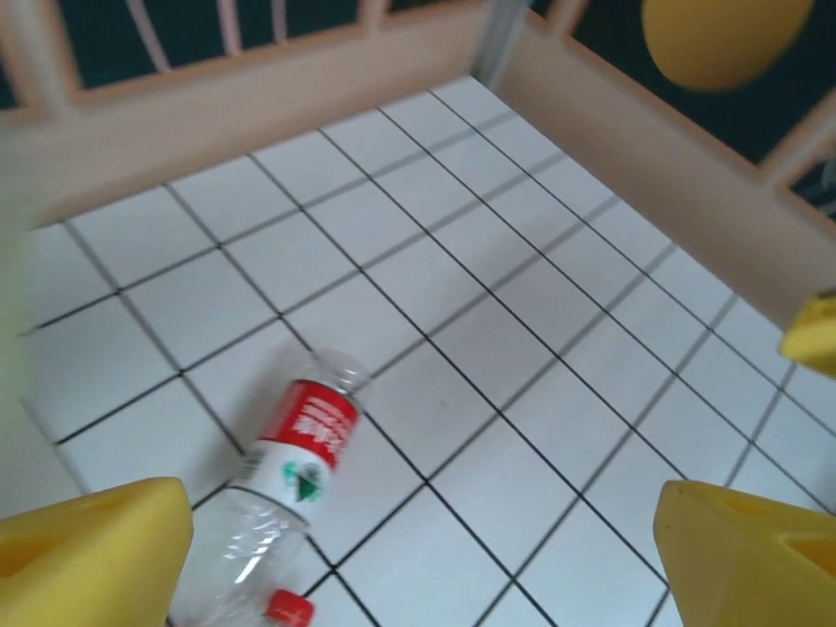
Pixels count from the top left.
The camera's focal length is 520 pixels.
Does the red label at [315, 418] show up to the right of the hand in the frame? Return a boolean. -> false
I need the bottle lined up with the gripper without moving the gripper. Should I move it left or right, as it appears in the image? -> right
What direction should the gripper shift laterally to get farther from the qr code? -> right
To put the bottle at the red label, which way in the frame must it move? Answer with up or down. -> up
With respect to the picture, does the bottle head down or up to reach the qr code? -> up
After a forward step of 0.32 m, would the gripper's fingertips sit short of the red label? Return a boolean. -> false
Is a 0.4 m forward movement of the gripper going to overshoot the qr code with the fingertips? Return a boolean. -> true
